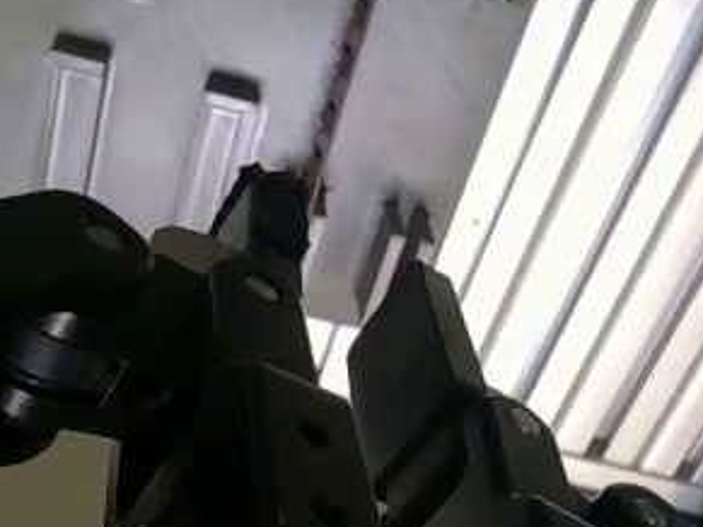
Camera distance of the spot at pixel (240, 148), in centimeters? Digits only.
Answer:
29.8
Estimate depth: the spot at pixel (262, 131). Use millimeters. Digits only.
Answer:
301
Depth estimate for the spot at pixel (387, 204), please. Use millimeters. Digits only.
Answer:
314
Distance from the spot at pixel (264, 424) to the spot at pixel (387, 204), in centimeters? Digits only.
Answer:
23.1
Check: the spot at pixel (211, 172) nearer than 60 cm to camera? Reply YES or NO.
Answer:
YES
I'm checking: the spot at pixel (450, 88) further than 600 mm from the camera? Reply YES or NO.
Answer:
NO
